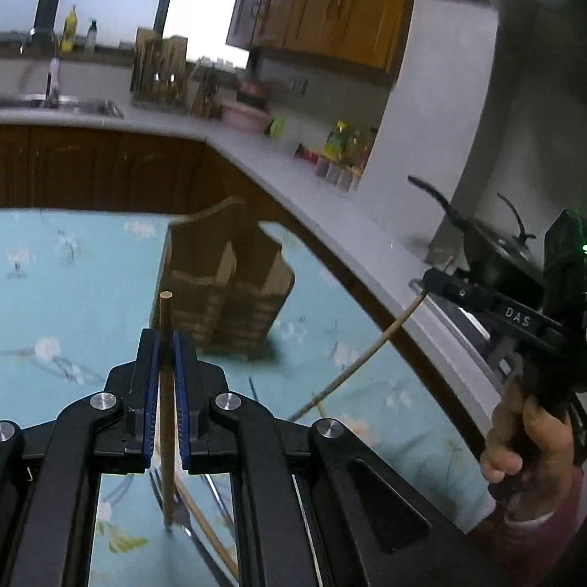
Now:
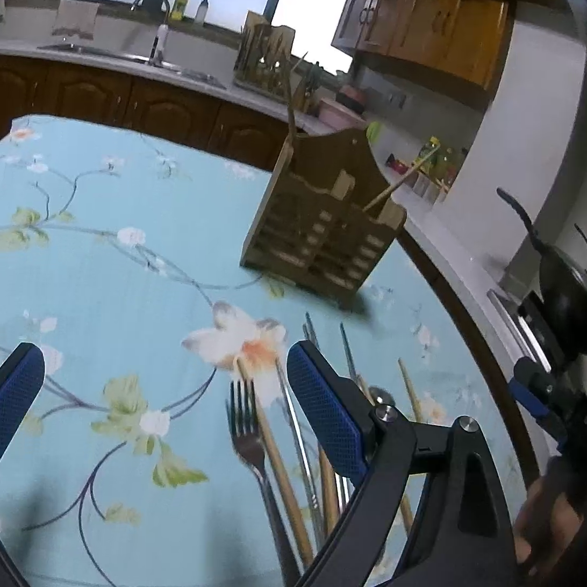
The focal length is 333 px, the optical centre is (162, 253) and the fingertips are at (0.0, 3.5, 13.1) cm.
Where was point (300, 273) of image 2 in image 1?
[204, 344]
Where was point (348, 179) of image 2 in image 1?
[230, 259]
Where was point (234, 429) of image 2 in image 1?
[162, 501]
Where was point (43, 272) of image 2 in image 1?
out of view
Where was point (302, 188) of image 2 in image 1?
[187, 285]
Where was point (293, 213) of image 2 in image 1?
[184, 303]
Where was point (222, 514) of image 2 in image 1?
[166, 563]
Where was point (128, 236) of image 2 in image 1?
[44, 348]
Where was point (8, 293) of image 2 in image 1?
out of view
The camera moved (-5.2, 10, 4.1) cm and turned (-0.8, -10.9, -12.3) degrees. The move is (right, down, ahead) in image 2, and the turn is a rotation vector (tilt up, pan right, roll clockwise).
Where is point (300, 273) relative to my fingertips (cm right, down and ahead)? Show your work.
In image 1: (204, 344)
Lens distortion: small
Without the rotation = (204, 344) rotated by (0.8, 10.9, 12.3) degrees = (249, 356)
Parallax in y = 356 - 273 = 83 px
Pixels from centre = 356 - 253 = 103 px
Depth = (focal length * move down - pixels from centre * move ahead) / parallax = (333 * 10 - 103 * 4.1) / 83 = (3330 - 422.3) / 83 = 2907.7 / 83 = 35.0 cm
Right of the camera: about 15.4 cm
Down from the camera: about 2.3 cm
Offset = (right, down, depth) - fingertips = (15.4, 2.3, 35.0) - (0.0, 3.5, 13.1) = (15.4, -1.2, 21.9) cm
Between the fingers? no
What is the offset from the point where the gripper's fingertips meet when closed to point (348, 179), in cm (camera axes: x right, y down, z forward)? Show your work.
In image 1: (230, 259)
Lens distortion: too large to triangulate
Depth: about 28.8 cm
Right of the camera: about 18.4 cm
Down from the camera: about -7.4 cm
Offset = (right, down, depth) - fingertips = (18.4, -7.4, 28.8) - (0.0, 3.5, 13.1) = (18.4, -10.9, 15.7) cm
Between the fingers? no
